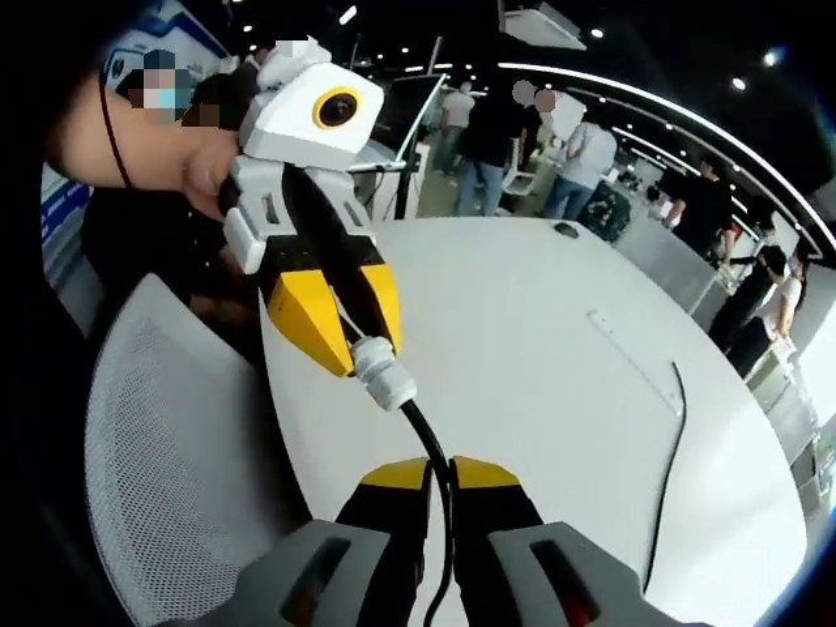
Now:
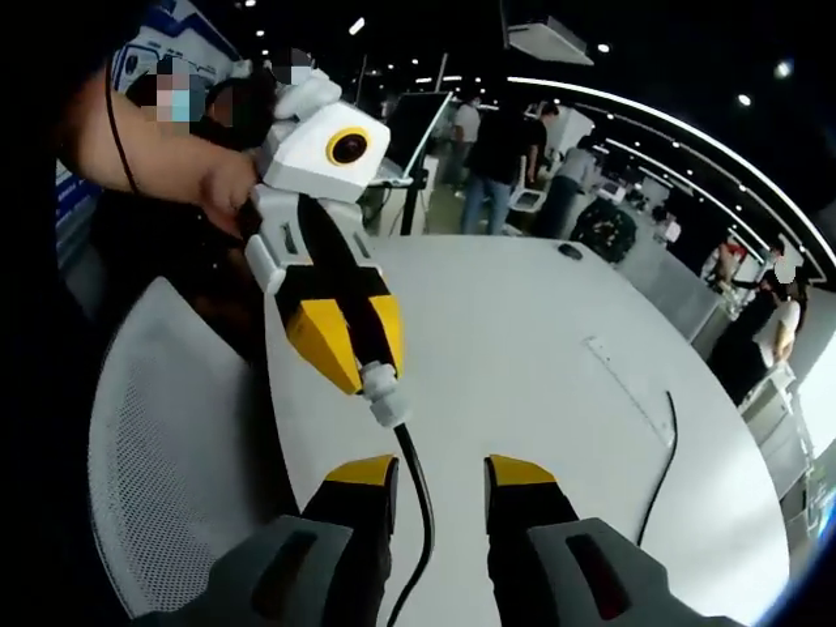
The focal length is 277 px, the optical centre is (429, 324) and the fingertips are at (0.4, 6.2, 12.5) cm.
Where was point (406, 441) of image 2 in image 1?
[418, 419]
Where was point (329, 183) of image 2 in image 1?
[316, 150]
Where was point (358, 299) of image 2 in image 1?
[348, 270]
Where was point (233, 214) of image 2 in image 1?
[214, 194]
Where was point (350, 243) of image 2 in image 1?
[340, 212]
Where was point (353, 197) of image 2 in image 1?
[342, 166]
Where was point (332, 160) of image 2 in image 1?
[319, 123]
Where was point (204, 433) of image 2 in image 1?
[203, 434]
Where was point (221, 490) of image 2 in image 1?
[227, 495]
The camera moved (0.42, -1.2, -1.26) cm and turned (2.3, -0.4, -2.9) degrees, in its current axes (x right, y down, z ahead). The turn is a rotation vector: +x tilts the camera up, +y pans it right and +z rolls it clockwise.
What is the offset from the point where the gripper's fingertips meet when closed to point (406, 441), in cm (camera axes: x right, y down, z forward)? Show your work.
Match in image 1: (418, 419)
Lens distortion: too large to triangulate
Estimated depth ≈ 13.4 cm
Right of the camera ≈ -1.2 cm
Down from the camera ≈ 6.1 cm
From the fingertips = (right, down, depth) - fingertips = (-1.2, 6.1, 13.4) - (0.4, 6.2, 12.5) = (-1.6, -0.1, 0.9) cm
Between the fingers? maybe
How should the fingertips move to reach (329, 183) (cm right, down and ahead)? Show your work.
Match in image 1: (316, 150)
Lens distortion: too large to triangulate
Estimated depth ≈ 15.2 cm
Right of the camera ≈ -6.4 cm
Down from the camera ≈ -9.0 cm
From the fingertips = (right, down, depth) - fingertips = (-6.4, -9.0, 15.2) - (0.4, 6.2, 12.5) = (-6.8, -15.2, 2.7) cm
Between the fingers? no
